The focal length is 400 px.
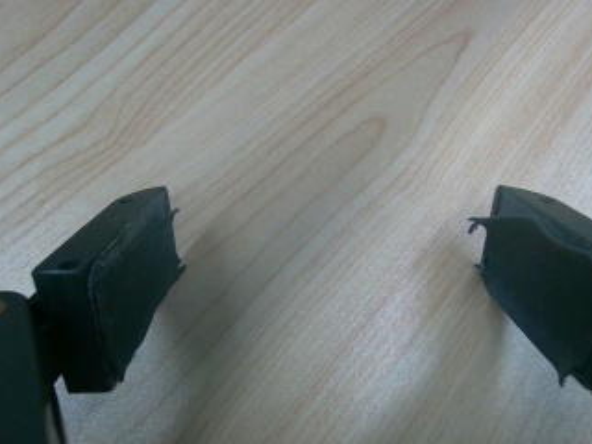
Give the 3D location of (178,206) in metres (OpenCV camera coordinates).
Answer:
(-0.033, -0.004, 0.113)

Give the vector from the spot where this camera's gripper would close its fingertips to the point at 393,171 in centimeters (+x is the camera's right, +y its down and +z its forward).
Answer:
(1.7, -1.7, 0.4)

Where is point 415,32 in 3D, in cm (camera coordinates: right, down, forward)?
(4.1, -6.5, 13.6)

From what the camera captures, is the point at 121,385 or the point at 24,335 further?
the point at 121,385

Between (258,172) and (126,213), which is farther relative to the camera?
(258,172)

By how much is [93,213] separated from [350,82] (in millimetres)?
86

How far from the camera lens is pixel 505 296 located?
9.0cm

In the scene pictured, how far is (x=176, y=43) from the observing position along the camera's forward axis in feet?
0.44

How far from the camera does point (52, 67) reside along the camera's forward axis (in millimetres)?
132

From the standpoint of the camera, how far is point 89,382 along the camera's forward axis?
0.225ft

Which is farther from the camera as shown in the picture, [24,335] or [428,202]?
[428,202]

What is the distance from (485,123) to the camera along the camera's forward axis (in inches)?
4.81

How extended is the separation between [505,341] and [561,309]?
2.9 centimetres

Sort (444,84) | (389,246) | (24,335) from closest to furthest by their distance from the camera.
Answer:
(24,335) → (389,246) → (444,84)

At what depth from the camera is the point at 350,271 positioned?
105 mm

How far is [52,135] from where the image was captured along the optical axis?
121mm

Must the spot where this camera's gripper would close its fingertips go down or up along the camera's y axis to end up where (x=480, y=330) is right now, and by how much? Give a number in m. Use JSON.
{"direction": "down", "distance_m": 0.025}

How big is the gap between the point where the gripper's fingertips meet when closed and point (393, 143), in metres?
0.03

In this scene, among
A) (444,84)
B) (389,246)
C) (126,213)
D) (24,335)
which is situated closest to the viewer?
(24,335)

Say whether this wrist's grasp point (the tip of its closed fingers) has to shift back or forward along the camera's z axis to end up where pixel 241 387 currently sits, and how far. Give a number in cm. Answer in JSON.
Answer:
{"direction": "back", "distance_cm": 1.8}

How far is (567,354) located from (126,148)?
0.392 feet

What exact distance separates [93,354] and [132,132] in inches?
2.96

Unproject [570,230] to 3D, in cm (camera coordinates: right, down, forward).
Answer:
(5.0, 0.1, 7.1)

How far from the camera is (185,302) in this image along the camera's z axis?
4.01 inches

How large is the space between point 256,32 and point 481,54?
76 millimetres

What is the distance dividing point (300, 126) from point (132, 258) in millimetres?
66

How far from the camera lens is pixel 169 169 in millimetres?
117
